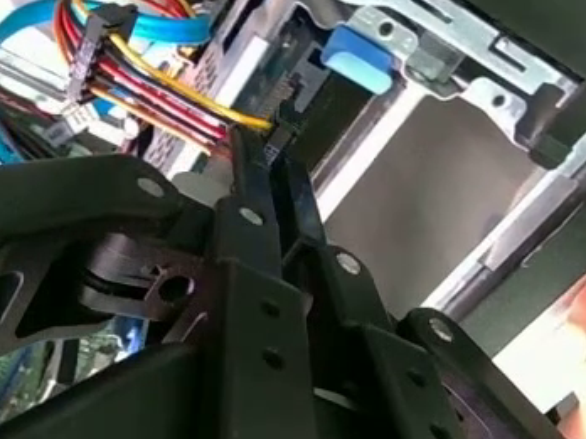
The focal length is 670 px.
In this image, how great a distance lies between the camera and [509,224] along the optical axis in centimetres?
18.3

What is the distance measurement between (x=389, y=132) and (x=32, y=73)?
0.654ft

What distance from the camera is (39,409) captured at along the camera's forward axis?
0.223 ft

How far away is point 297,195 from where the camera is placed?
0.478 feet

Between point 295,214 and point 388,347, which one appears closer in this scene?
point 388,347

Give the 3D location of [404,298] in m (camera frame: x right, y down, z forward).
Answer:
(0.039, 0.028, 0.244)

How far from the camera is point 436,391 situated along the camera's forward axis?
96 millimetres

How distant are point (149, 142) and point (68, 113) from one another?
51 millimetres

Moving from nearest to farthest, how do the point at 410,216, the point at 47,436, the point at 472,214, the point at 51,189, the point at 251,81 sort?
the point at 47,436
the point at 51,189
the point at 251,81
the point at 472,214
the point at 410,216

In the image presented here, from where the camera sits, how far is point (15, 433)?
2.49 inches

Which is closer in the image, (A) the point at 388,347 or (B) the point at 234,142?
(A) the point at 388,347

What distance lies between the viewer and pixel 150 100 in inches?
6.11

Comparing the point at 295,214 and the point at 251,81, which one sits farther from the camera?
the point at 251,81

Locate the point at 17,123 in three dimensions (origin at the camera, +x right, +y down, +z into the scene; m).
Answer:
(-0.111, -0.039, 0.259)

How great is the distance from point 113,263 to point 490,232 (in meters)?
0.11

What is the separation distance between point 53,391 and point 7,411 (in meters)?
0.08

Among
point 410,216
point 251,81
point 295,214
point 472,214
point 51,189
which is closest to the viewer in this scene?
point 51,189

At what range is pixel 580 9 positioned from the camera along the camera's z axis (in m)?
0.14

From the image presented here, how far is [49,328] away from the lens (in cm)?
10.2

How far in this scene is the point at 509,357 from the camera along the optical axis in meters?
0.47

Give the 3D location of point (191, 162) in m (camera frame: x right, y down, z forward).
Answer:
(-0.028, -0.016, 0.182)

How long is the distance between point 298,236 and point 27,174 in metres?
0.06

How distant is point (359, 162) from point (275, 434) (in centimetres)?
11.6
